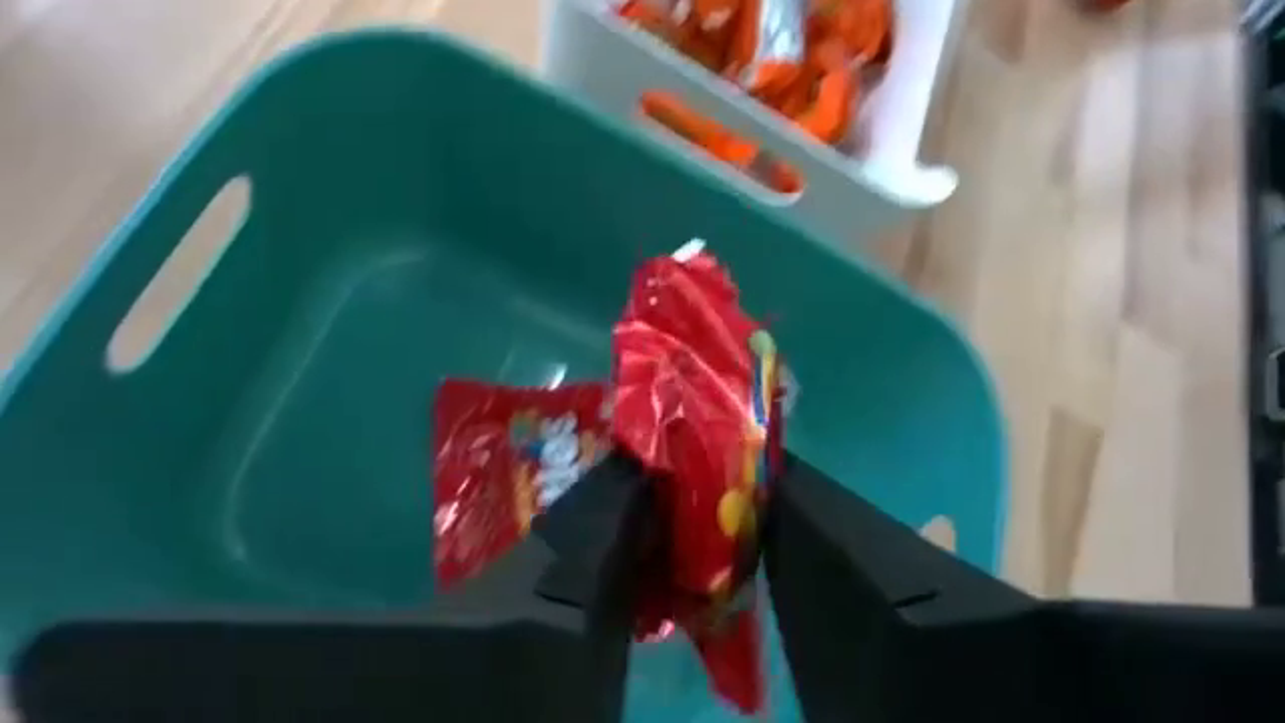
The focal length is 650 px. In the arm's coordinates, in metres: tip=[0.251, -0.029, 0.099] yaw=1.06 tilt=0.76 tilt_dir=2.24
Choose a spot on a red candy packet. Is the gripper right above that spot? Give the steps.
Red candy packet: at (691, 402)
Where the gripper would land: (565, 535)
Gap right in the image ≈ -0.011 m, ignoring height (the point only appears right of the landing spot because of the viewpoint)
Gap up in the image ≈ 0.008 m
Image right, in the arm's axes = (cos(yaw), sin(yaw)) = (cos(1.06), sin(1.06)) = (0.489, 0.872)
Image up, in the arm's axes = (-sin(yaw), cos(yaw)) = (-0.872, 0.489)
Move = gap right × image right + gap up × image up = -0.011 × (0.489, 0.872) + 0.008 × (-0.872, 0.489) = (-0.012, -0.006) m
New position = tip + move = (0.251, -0.029) + (-0.012, -0.006) = (0.239, -0.035) m
Distance to move = √((-0.012)² + (-0.006)²) = 0.013 m
Lined up (within 0.02 m)? 0.013 < 0.02, so yes
